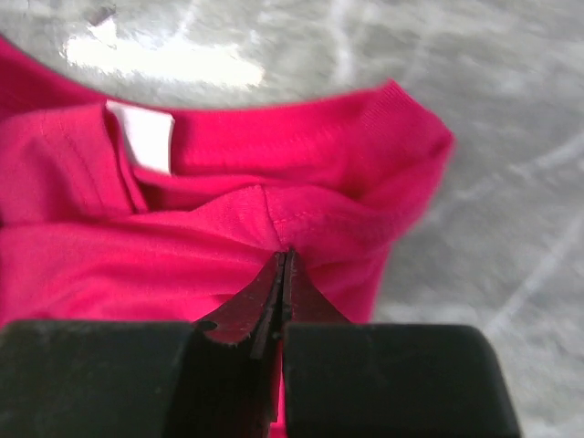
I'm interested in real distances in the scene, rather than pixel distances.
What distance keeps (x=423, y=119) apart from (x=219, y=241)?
0.302 feet

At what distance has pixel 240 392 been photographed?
0.183 feet

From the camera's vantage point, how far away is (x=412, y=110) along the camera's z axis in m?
0.13

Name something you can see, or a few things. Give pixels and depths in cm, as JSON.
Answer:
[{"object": "pinched fabric", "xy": [301, 201], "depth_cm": 13.8}, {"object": "white label", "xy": [147, 137], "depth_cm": 13.3}]

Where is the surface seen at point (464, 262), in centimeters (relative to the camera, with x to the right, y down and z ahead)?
(7.5, 2.1, 16.3)

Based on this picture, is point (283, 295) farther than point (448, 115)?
No

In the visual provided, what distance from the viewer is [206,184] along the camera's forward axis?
144 millimetres

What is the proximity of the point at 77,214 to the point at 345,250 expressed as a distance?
10.8cm

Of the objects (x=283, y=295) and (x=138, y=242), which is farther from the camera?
(x=138, y=242)

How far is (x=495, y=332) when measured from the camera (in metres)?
0.17

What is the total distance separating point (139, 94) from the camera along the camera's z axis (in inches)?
5.66

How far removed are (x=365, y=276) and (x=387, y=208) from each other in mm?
34

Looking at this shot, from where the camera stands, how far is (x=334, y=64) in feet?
0.45

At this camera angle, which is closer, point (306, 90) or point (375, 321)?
point (306, 90)

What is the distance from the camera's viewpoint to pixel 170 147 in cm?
14.1

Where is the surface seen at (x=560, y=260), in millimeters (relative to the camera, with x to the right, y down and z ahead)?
(119, 20, 161)

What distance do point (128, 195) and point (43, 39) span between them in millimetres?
68

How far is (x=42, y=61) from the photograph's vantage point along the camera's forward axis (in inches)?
5.54
